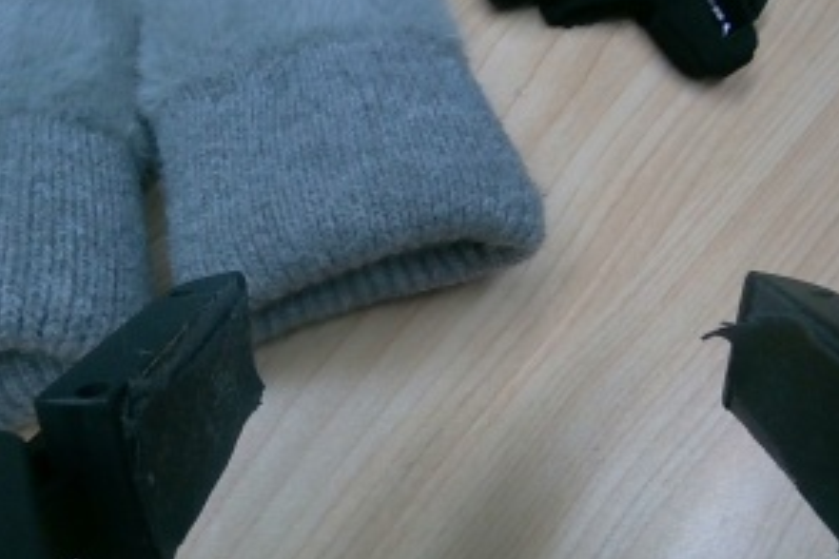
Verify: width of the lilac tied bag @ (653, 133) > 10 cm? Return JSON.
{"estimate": null}
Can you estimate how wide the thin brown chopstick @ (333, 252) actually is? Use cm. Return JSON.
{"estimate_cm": null}
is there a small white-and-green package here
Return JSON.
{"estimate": false}
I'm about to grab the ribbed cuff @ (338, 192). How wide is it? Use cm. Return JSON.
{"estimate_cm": 8.5}
